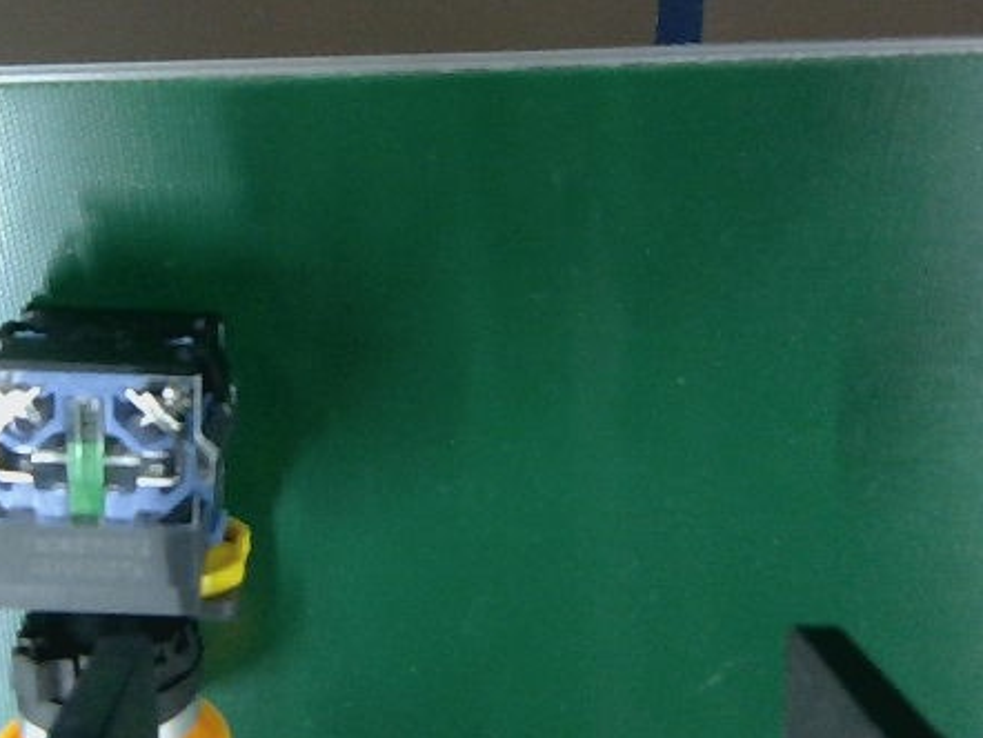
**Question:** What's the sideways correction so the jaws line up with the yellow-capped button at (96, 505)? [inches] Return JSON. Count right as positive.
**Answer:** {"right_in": -2.2}

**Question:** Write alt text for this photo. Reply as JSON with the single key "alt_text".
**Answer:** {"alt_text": "A blue, grey and black electrical switch part with yellow details lies at the left of a green surface, with dark gripper fingers at the bottom edge."}

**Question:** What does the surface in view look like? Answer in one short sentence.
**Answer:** It is a flat, slightly shiny green surface with a pale edge along the top.

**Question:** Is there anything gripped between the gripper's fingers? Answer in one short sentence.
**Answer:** No, the fingers are apart and nothing appears to be gripped between them.

